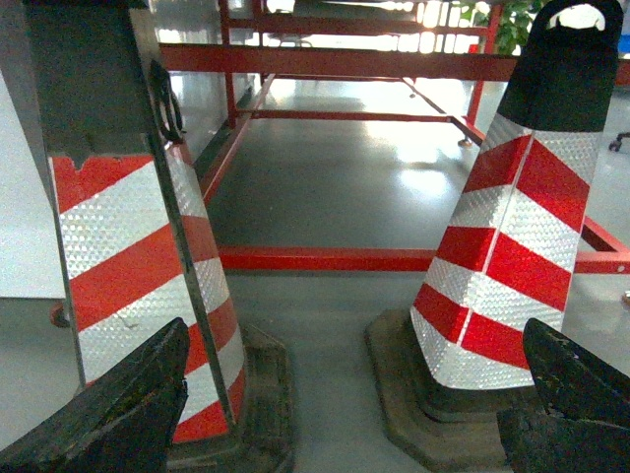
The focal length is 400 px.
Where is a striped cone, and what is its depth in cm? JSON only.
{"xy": [499, 273], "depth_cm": 57.2}
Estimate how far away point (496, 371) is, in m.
0.647
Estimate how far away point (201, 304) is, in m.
0.476
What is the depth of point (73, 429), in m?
0.069
